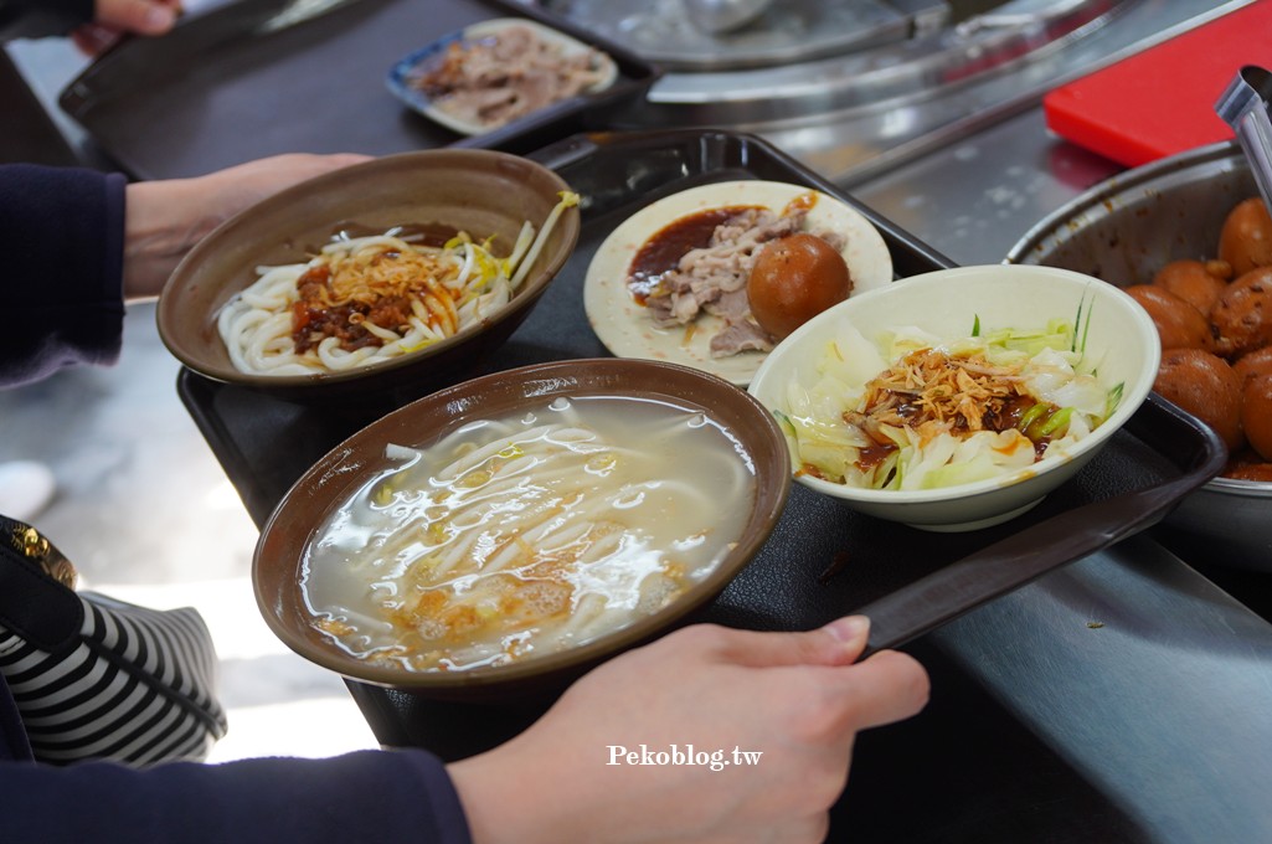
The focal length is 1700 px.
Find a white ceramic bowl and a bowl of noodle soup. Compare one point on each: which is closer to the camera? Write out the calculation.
White ceramic bowl: pixel (956, 318), depth: about 72.9 cm
Bowl of noodle soup: pixel (520, 526), depth: about 65.5 cm
Depths: 65.5 < 72.9
Closer to the camera: bowl of noodle soup
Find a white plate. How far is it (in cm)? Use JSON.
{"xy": [695, 344], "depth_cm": 79.9}
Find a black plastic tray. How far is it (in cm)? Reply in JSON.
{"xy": [812, 529], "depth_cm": 69.1}
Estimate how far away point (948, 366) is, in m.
0.693
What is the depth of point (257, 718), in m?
0.943
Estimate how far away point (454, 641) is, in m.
0.611
